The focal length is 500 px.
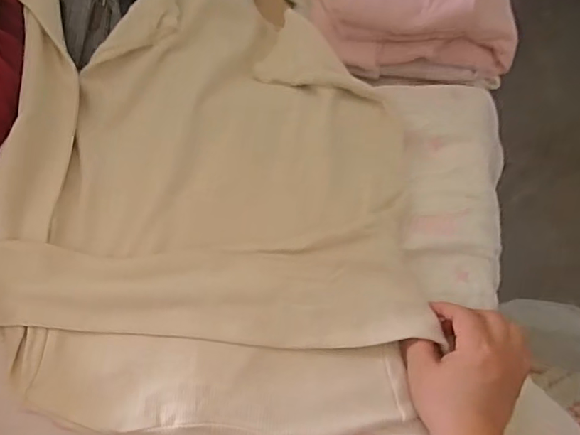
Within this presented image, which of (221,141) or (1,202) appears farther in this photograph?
(221,141)

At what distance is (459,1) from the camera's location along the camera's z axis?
61.0 centimetres

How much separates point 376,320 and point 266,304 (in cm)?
9.6

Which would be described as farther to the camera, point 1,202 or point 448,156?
point 448,156

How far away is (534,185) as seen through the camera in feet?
4.277

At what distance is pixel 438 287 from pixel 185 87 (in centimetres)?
33.2

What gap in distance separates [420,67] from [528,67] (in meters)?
0.923

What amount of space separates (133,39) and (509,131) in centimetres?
110.3

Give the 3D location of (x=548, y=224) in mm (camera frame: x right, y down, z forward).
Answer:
(536, 28, 1239)

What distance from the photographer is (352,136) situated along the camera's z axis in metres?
0.559

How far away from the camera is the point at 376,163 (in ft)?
1.812

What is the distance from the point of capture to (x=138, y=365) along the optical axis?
416 mm

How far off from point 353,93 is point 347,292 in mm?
226

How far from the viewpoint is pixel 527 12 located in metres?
1.475

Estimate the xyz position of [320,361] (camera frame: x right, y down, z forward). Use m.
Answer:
(0.025, 0.126, 0.439)

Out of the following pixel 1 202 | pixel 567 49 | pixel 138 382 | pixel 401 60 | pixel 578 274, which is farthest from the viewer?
pixel 567 49

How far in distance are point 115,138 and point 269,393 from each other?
1.027 feet

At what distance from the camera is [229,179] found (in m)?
0.534

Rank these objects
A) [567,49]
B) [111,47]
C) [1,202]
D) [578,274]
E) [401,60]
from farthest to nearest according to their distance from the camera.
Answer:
[567,49]
[578,274]
[401,60]
[111,47]
[1,202]

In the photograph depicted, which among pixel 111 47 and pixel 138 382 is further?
pixel 111 47

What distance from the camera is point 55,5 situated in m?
0.528

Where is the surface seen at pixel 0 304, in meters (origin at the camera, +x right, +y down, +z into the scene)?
(-0.266, 0.078, 0.412)

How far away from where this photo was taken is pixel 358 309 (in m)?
0.462
